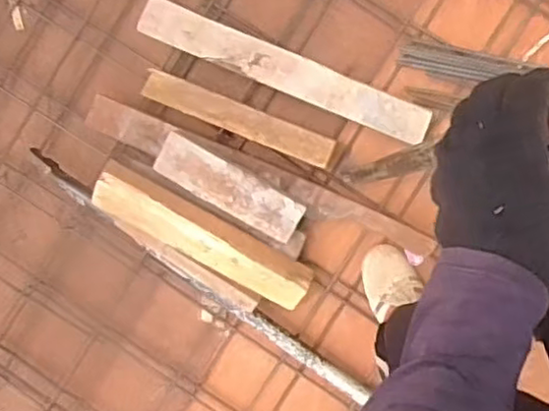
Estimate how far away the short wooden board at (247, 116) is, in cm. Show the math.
Opposite edges: (145, 82), (332, 156)
Physical size: about 33.7 cm
Apparent size = sqrt((332 - 145)^2 + (156 - 82)^2) = 201 px
Focal length: about 670 px
Distance from the camera = focal length * physical size / apparent size = 670 * 33.7 / 201 = 112.3 cm
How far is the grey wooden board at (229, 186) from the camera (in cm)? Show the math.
Opposite edges: (160, 148), (297, 226)
Physical size: about 25.9 cm
Apparent size = sqrt((297 - 160)^2 + (226 - 148)^2) = 158 px
Distance from the camera = focal length * physical size / apparent size = 670 * 25.9 / 158 = 109.8 cm
